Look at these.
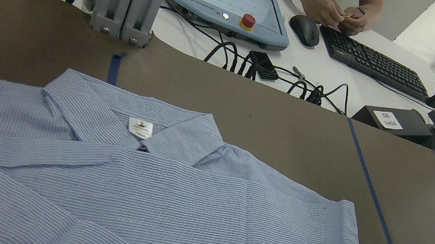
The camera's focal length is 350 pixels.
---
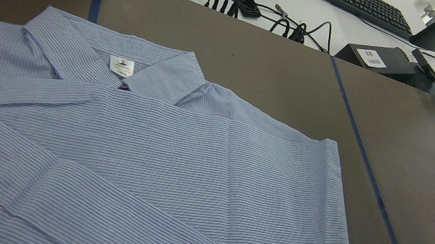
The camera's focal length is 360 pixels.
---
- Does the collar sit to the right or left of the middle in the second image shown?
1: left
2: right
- 1
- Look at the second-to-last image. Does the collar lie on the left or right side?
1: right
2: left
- 2
